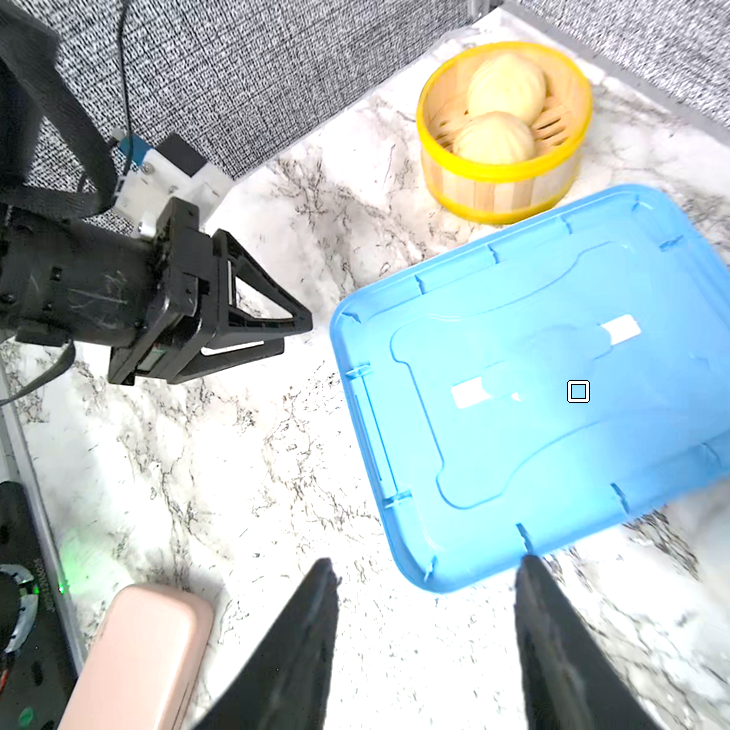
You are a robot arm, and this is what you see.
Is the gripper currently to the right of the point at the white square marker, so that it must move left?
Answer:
No
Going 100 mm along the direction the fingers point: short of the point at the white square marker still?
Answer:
Yes
